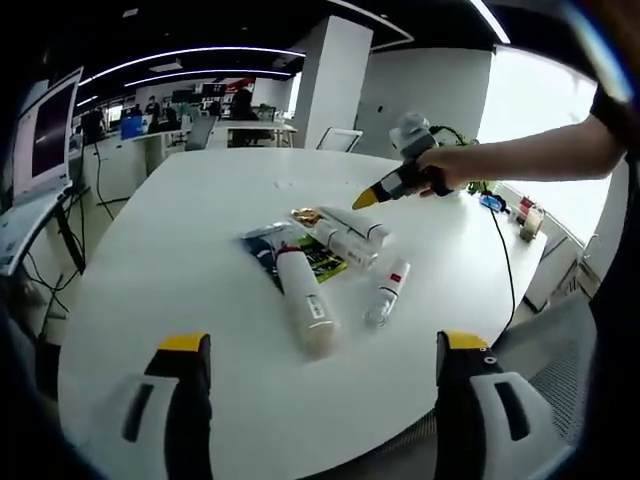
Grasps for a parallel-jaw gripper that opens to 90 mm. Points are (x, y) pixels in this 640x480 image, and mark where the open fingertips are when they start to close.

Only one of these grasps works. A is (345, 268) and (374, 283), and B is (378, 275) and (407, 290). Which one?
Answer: B

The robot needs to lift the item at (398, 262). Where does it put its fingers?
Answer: [[373, 285], [403, 300]]

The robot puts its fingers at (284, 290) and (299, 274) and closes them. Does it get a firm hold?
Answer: No

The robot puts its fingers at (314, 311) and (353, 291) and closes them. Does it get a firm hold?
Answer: No

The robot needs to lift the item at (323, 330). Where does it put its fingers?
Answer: [[272, 311], [332, 302]]

